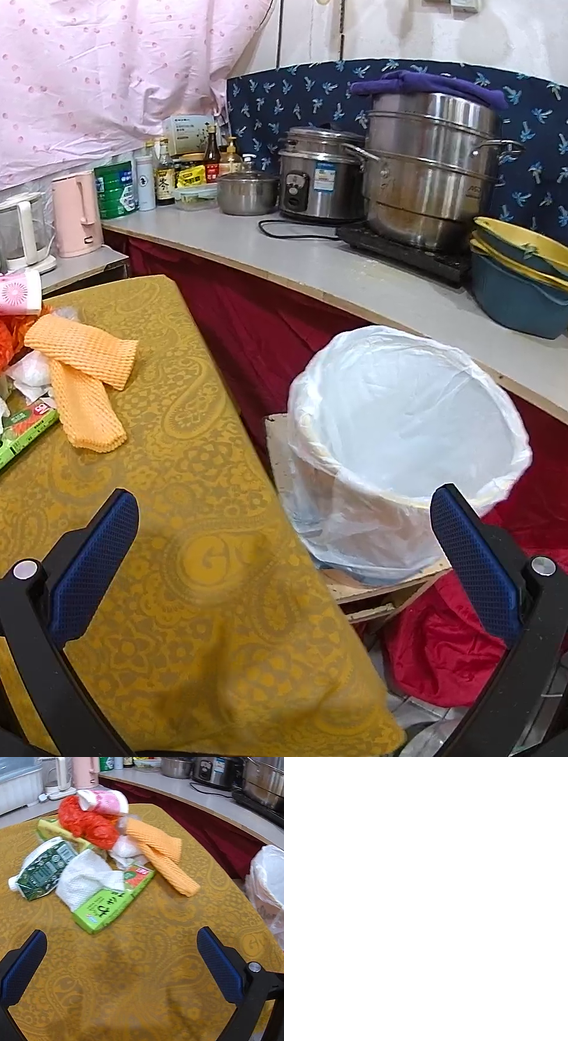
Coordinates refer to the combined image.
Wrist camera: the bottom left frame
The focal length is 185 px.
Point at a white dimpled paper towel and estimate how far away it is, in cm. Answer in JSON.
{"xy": [87, 879], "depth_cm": 27.4}
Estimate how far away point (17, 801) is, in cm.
66.5
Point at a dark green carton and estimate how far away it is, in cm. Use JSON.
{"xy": [45, 866], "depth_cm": 29.4}
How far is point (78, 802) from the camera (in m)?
0.344
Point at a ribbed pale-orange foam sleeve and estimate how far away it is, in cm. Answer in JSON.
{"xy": [161, 851], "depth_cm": 35.1}
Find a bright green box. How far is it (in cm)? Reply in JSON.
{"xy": [111, 902], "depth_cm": 27.2}
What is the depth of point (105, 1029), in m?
0.159
